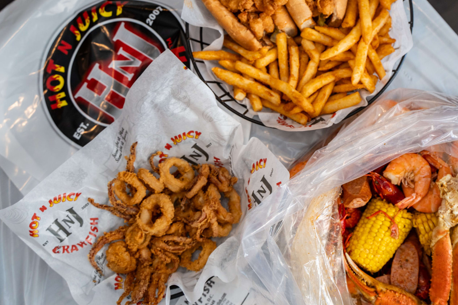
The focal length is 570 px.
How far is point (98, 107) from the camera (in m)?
0.649
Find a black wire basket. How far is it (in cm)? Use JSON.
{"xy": [225, 88], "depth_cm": 62.9}
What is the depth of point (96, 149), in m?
0.589
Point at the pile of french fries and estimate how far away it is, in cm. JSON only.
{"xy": [315, 57], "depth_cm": 61.0}
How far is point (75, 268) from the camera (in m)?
0.591
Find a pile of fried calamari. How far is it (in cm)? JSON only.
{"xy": [163, 223], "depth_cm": 58.6}
